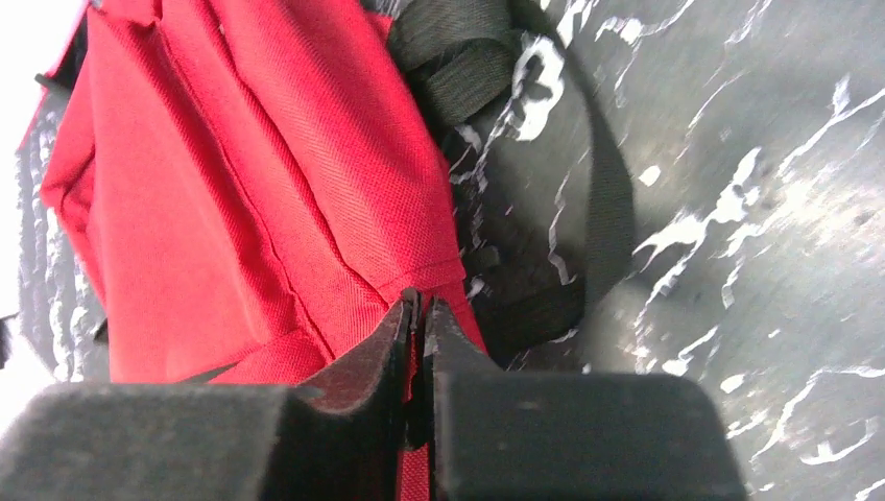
1. Which border of the frame, right or left, lies furthest from the red bag fabric @ 230,210?
right
2. With the gripper at the image centre, which of its sides is more likely to bump the black strap @ 605,188, right or left?
right
